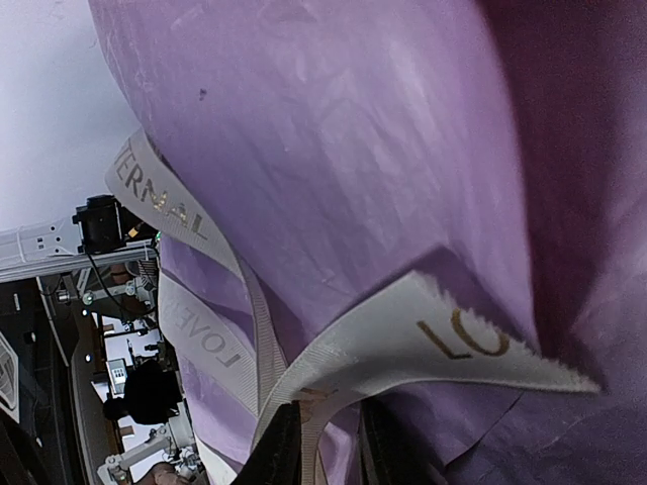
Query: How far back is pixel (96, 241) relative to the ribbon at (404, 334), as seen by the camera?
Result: 38 cm, approximately.
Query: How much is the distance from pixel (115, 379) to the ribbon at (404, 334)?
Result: Straight line: 430 cm.
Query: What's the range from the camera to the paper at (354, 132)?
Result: Looks like 6 cm.
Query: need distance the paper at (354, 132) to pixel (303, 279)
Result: Roughly 4 cm in a straight line.
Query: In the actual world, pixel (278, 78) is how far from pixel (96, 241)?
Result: About 52 cm.
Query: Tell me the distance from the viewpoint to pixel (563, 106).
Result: Somewhere near 4 cm.
